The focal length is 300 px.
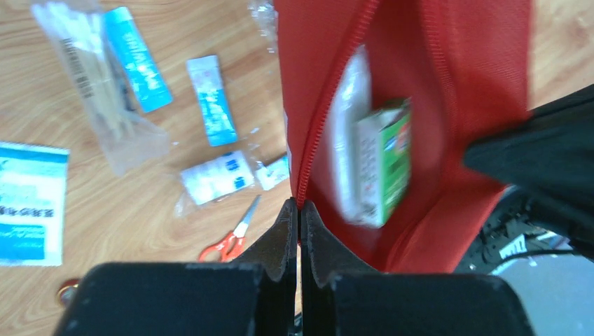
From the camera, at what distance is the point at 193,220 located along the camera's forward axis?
0.286m

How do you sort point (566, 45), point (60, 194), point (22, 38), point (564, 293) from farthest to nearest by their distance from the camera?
point (564, 293) > point (566, 45) > point (60, 194) > point (22, 38)

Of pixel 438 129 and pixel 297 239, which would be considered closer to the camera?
pixel 297 239

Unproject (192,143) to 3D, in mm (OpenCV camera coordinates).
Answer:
(-97, -24, 268)

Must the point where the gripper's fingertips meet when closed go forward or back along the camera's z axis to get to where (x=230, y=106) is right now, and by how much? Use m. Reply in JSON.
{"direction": "forward", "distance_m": 0.121}

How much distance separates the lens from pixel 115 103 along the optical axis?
0.768ft

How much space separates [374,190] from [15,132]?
264mm

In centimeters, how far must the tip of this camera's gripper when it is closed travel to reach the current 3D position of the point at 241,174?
12.0

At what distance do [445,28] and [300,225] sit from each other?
85 millimetres

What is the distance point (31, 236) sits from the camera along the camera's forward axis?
24.2 cm

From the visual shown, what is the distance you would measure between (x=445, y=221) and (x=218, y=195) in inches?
7.06

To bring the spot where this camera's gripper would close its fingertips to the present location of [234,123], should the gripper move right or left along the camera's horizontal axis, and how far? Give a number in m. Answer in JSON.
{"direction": "left", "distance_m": 0.060}

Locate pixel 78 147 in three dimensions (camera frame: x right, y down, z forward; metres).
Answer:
(-0.180, -0.019, 0.240)

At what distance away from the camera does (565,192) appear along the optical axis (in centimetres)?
11.5

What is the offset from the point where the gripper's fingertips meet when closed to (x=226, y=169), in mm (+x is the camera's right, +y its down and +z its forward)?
(-62, -19, 105)

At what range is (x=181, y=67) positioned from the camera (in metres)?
0.249

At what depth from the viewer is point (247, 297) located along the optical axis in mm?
32

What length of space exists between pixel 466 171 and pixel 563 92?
0.397 metres

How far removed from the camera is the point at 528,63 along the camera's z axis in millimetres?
104

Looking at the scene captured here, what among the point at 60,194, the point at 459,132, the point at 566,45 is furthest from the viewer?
the point at 566,45

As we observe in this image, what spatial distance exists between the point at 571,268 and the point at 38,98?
75.5 centimetres

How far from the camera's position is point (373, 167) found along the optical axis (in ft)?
0.468

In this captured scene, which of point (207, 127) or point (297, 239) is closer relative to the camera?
point (297, 239)

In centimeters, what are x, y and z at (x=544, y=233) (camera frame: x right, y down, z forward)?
(35.5, 9.2, 43.9)

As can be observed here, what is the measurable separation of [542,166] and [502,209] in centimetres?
35.6

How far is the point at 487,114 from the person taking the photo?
0.121 m
